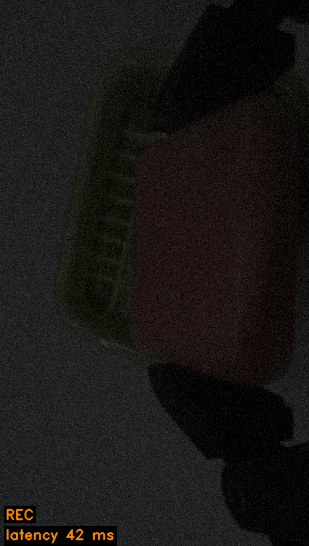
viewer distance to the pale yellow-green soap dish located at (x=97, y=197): 0.128m.
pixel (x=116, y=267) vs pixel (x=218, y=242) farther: Pixel (x=116, y=267).
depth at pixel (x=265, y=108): 0.066m.
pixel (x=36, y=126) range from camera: 0.165m.
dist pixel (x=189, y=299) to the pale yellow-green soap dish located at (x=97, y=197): 0.076m.
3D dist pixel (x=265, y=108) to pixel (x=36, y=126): 0.146m.
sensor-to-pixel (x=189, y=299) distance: 0.077m.
